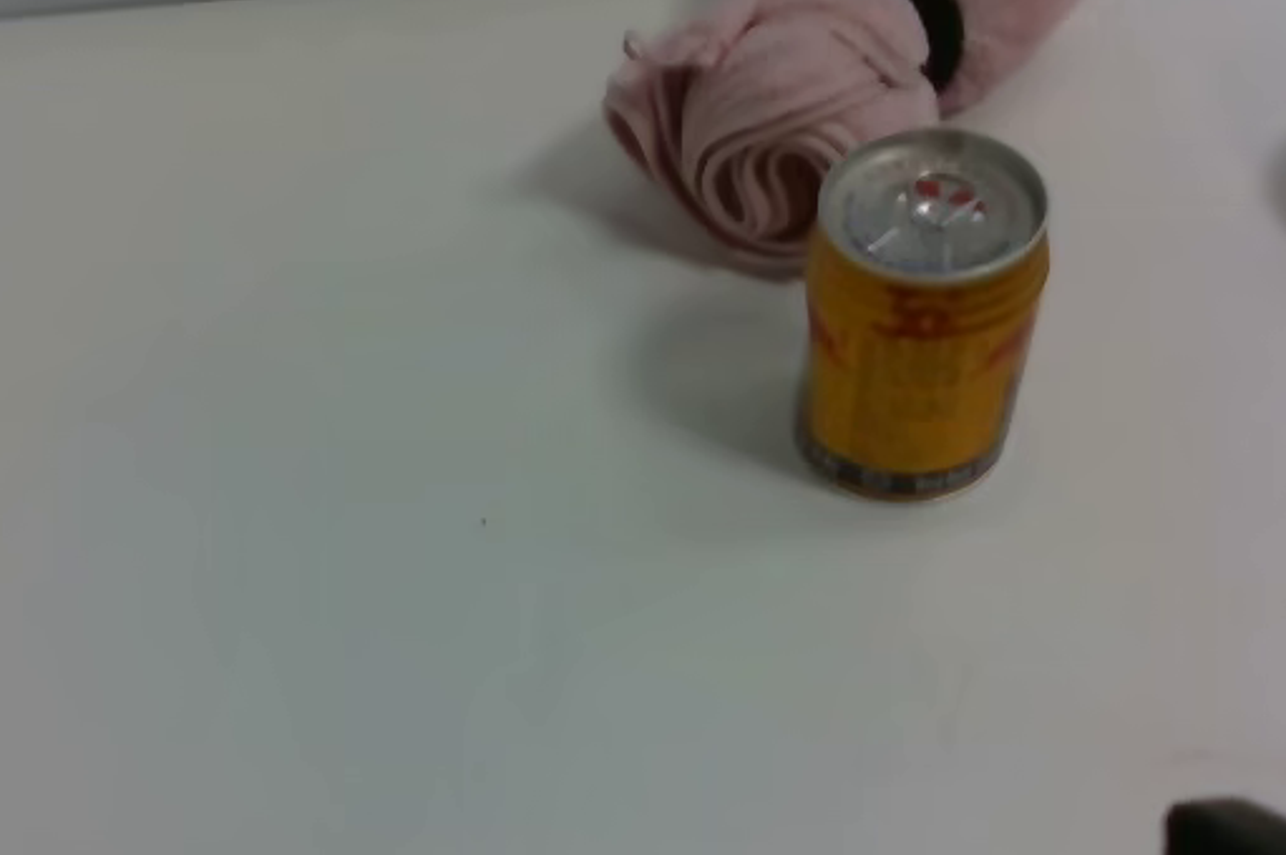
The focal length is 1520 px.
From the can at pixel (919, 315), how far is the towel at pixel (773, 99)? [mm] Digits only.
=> 108
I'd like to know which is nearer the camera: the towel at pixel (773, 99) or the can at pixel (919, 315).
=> can
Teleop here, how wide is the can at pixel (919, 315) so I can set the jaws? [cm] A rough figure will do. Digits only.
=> 6
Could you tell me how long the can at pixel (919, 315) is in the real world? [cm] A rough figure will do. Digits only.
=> 10
